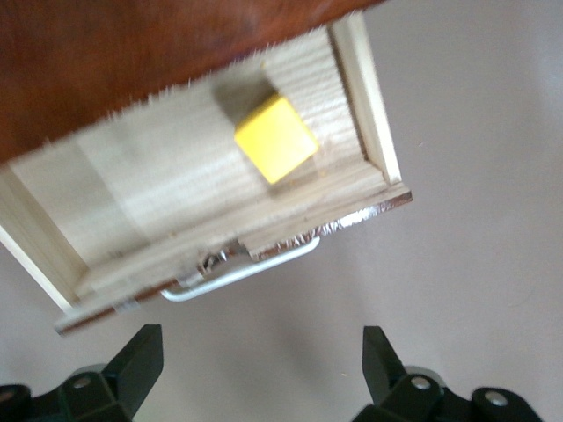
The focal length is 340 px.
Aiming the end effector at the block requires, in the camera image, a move up.
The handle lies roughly seventeen centimetres from the fingertips.
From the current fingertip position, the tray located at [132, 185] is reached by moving thirteen centimetres left, eight centimetres up and sixteen centimetres forward.
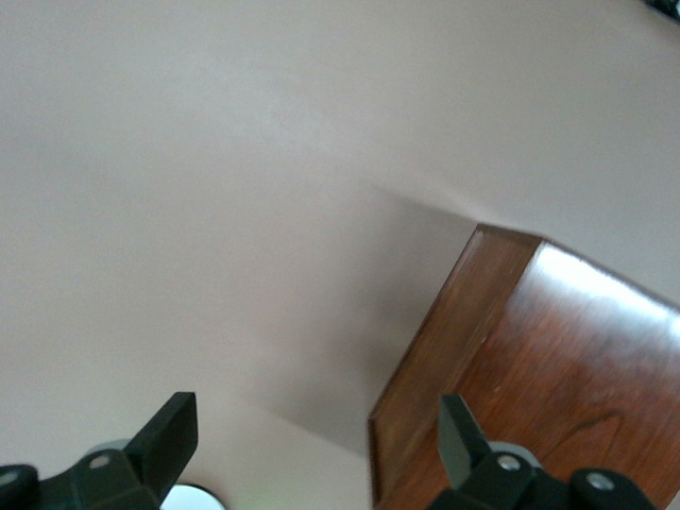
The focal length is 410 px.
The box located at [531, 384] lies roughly thirty-two centimetres from the fingertips.
